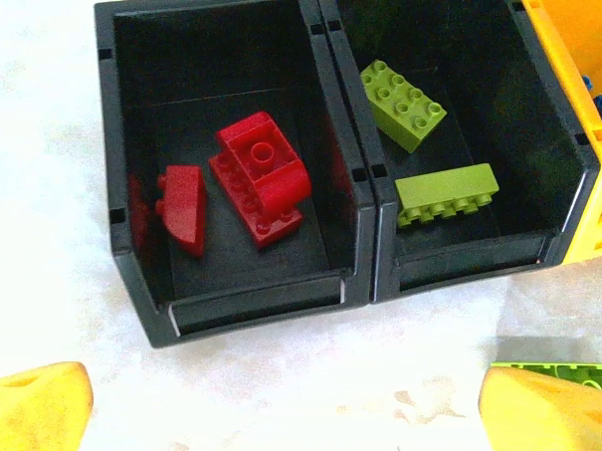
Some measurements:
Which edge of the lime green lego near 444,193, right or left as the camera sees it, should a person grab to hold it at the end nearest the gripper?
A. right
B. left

B

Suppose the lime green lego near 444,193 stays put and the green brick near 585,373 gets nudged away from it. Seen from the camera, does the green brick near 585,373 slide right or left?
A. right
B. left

A

